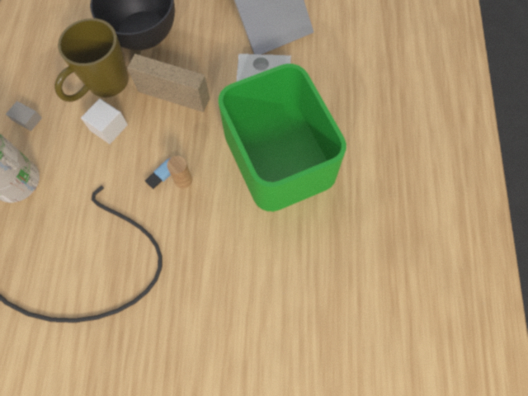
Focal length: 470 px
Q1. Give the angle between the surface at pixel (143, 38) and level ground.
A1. Approximately 86°.

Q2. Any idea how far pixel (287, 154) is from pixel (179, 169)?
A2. Approximately 157 millimeters.

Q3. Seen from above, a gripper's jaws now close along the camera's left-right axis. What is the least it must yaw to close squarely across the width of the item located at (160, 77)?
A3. Approximately 69°.

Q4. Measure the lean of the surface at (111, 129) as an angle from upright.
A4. Approximately 0°.

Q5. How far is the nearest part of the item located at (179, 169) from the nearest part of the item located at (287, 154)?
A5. Approximately 65 millimeters.

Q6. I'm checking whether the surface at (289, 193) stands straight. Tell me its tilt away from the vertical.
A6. Approximately 0°.

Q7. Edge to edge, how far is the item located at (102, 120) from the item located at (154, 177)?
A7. Approximately 83 millimeters.

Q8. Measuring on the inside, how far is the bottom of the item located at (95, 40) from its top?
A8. Approximately 80 millimeters.

